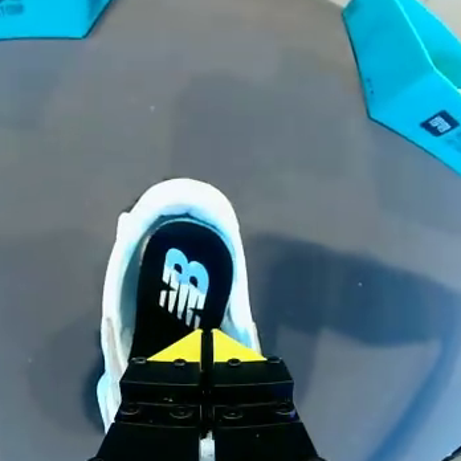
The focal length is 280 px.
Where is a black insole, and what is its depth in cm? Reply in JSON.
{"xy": [187, 266], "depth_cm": 15.1}
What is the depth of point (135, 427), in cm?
5.9
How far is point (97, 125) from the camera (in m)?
0.250
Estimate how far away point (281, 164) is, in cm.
28.8
